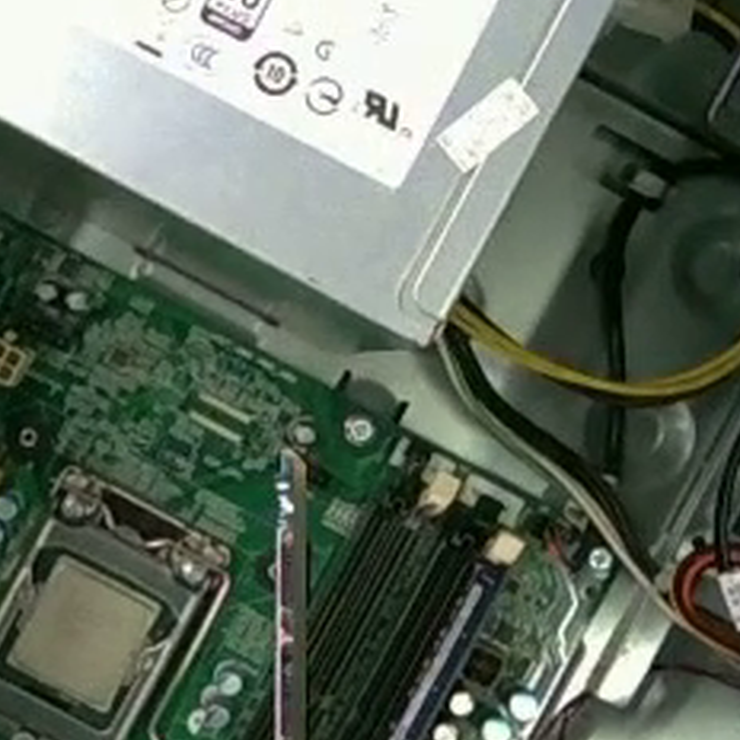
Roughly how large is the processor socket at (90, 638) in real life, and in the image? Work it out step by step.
Physical span ≈ 6.6 cm
Endpoints: (41, 737), (154, 512)
Span in the image = √((154 - 41)² + (737 - 512)²) = 252 px
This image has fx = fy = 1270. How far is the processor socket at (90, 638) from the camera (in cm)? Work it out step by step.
Distance = focal length · physical span / span in the image = 1270 · 6.6 / 252 = 33.3 cm
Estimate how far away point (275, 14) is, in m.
0.194
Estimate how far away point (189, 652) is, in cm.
33.1
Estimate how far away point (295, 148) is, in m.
0.194
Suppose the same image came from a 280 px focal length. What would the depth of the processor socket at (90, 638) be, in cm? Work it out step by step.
Distance = focal length · physical span / span in the image = 280 · 6.6 / 252 = 7.3 cm
